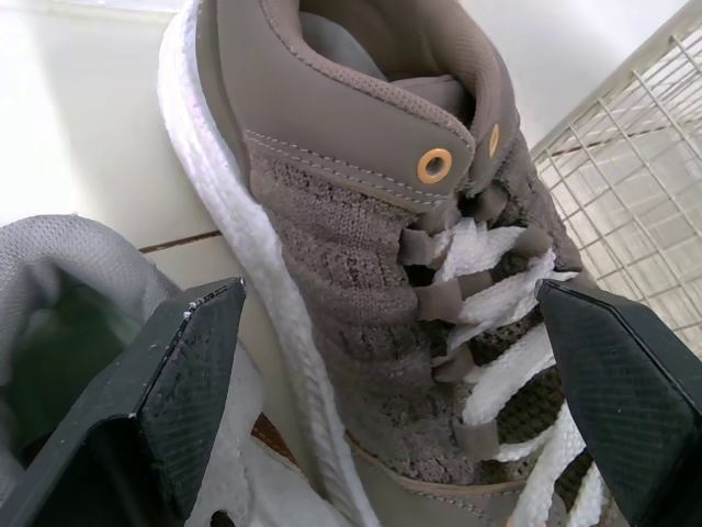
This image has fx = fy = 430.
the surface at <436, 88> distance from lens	10.8 cm
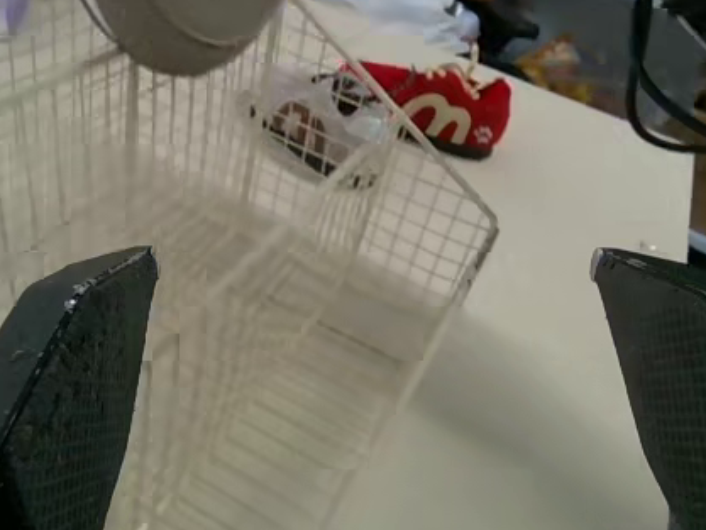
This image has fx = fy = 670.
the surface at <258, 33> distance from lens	25.3 cm
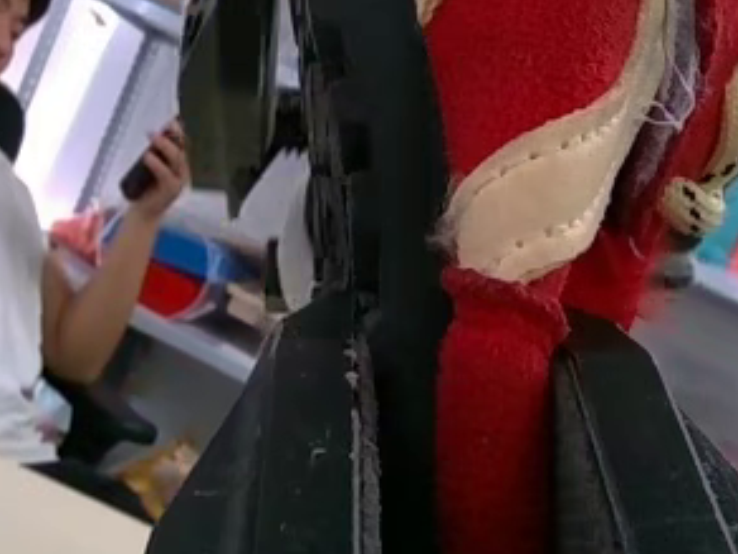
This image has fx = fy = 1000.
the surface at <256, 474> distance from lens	6.7 cm
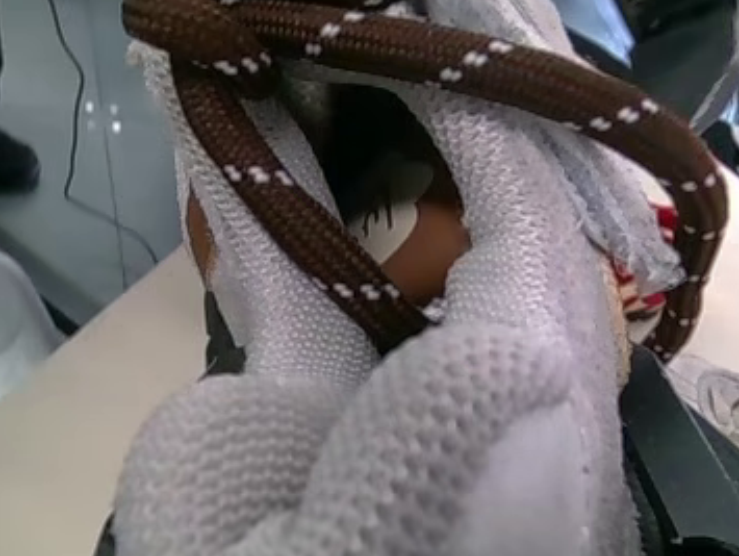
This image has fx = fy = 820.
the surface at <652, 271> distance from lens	7.4 cm
